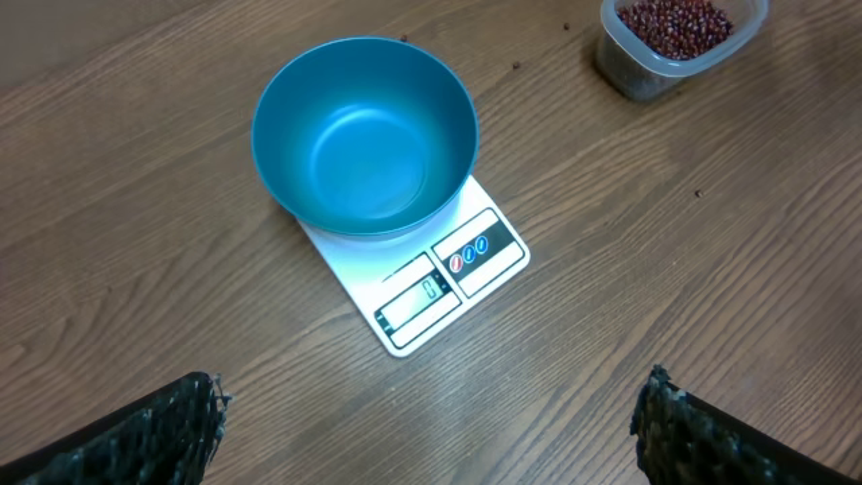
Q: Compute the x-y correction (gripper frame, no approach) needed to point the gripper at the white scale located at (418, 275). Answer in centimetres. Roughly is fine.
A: 1 cm to the left, then 12 cm down
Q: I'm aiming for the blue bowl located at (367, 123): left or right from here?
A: left
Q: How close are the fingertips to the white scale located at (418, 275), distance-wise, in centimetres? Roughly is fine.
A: approx. 28 cm
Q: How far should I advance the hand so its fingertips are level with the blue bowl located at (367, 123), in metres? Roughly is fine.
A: approx. 0.33 m
